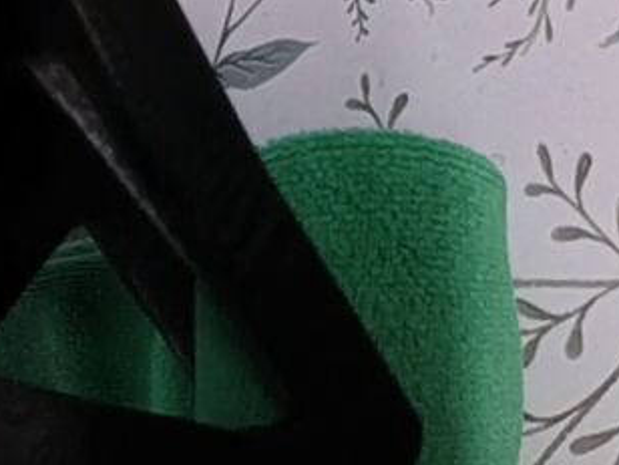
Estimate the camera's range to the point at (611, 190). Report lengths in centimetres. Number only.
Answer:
11.9
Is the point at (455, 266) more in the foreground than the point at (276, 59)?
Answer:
Yep
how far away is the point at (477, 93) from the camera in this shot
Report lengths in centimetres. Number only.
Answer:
13.5
